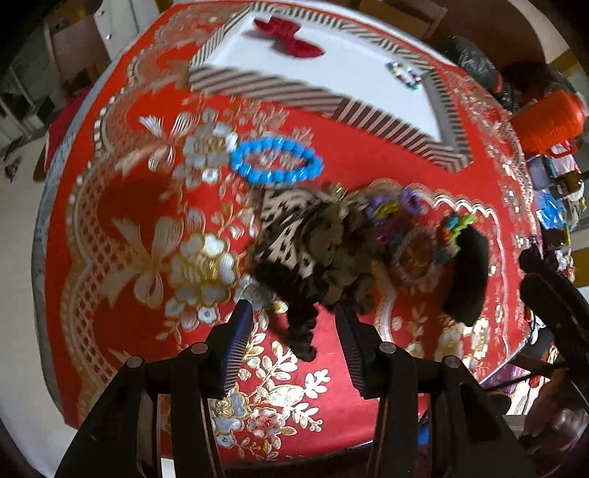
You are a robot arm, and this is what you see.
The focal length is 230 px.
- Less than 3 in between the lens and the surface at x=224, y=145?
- Nope
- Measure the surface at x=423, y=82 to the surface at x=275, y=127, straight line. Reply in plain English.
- I'd say 12.7 in.
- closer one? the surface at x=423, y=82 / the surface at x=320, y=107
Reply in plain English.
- The surface at x=320, y=107 is closest.
